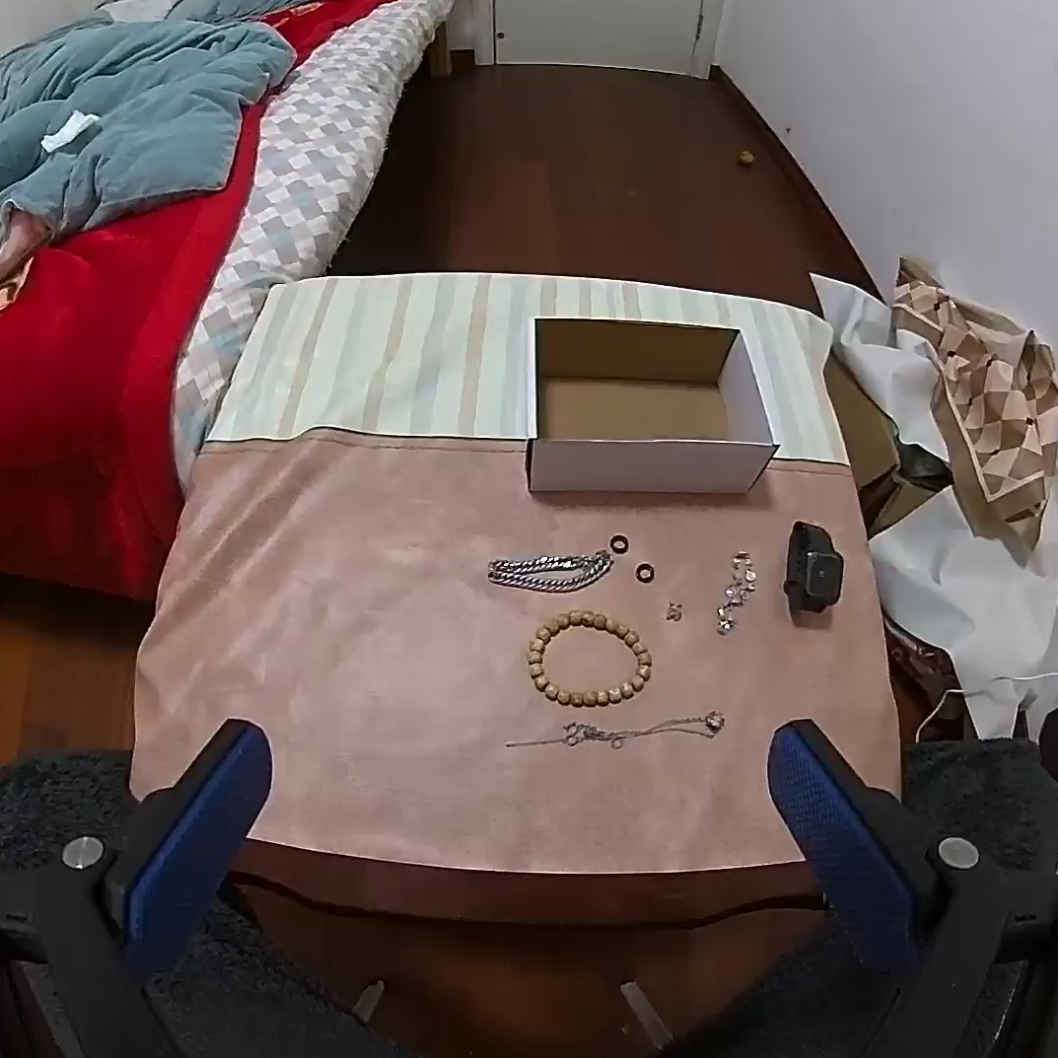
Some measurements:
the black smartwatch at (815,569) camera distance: 39.2 centimetres
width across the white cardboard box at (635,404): 19.8 centimetres
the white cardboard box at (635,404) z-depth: 50.4 centimetres
